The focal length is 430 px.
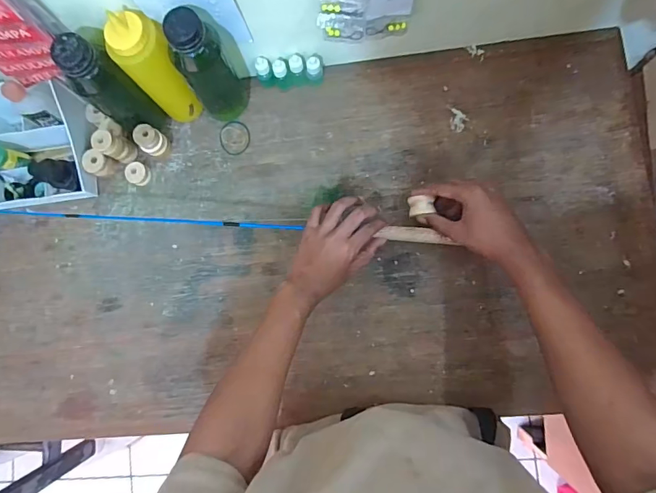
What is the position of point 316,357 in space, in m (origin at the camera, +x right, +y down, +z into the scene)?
(-0.016, 0.149, 0.584)

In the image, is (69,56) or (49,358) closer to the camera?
(69,56)

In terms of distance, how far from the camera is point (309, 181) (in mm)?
611

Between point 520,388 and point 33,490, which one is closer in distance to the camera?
point 520,388

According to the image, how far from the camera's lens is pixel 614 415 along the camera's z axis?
377 mm

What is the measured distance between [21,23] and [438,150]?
0.504 metres

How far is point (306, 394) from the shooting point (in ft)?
1.882

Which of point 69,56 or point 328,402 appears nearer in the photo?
point 69,56

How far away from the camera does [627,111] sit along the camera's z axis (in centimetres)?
59.5

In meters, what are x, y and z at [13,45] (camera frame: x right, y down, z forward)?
(-0.351, -0.224, 0.457)

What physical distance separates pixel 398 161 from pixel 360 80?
127 millimetres

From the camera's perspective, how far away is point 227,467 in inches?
13.91

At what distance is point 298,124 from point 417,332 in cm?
33.0

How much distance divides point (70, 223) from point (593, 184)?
72.3cm

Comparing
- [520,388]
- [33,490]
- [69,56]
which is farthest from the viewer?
[33,490]

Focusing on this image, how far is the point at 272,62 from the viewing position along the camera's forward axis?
1.910 feet

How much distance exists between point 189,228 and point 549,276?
447 mm

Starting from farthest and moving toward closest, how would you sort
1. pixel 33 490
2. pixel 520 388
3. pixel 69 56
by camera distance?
1. pixel 33 490
2. pixel 520 388
3. pixel 69 56

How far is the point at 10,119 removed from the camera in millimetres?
618

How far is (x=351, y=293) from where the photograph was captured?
59.4 centimetres

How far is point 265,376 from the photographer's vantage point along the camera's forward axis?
429 millimetres

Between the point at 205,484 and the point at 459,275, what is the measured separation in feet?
1.321

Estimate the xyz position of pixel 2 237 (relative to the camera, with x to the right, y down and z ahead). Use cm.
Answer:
(-49.1, -1.3, 61.8)
